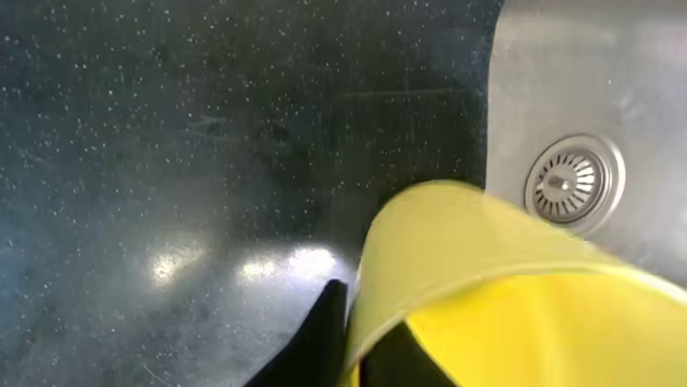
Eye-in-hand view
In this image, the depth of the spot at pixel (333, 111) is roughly 12.8 centimeters.
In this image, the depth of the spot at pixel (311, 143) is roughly 12.9 centimeters.
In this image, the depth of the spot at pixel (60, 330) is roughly 12.8 centimeters.
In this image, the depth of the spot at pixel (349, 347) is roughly 7.0 centimeters.
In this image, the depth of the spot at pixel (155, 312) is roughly 13.2 centimeters.
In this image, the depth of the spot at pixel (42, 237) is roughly 11.9 centimeters.
